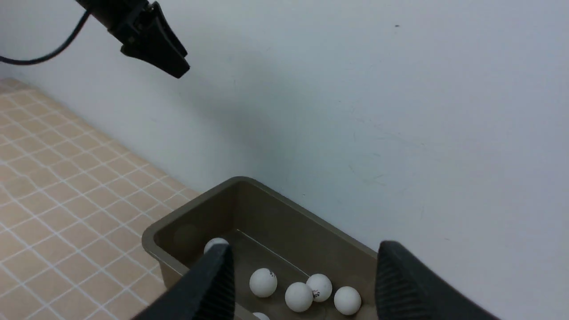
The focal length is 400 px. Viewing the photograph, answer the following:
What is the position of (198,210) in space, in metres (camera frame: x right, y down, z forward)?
(-0.140, 0.065, 0.599)

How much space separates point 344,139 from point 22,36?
75.5 cm

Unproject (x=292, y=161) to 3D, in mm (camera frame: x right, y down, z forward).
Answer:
(-1, -10, 635)

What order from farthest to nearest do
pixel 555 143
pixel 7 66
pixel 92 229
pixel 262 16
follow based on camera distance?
pixel 7 66, pixel 92 229, pixel 262 16, pixel 555 143

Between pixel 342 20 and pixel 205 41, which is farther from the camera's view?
pixel 205 41

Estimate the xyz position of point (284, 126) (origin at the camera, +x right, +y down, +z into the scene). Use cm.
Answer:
(-1.3, -6.3, 62.0)

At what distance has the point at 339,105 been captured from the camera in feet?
1.83

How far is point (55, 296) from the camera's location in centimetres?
51.2

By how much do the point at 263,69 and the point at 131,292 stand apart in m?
0.36

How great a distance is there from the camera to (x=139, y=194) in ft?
2.34

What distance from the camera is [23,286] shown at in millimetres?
512

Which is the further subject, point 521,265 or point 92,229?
point 92,229

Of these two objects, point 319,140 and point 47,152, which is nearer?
point 319,140

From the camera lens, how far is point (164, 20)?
476 millimetres

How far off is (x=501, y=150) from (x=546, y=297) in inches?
8.20

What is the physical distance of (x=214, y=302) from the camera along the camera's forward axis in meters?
0.09

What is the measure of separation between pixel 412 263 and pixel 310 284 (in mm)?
529

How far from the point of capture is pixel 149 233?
520 millimetres

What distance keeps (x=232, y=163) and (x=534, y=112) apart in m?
0.45

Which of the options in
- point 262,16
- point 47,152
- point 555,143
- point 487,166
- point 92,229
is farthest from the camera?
point 47,152

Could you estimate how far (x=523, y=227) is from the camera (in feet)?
1.64

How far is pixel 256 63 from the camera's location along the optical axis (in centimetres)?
60.0

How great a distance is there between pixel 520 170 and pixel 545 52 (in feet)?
0.44
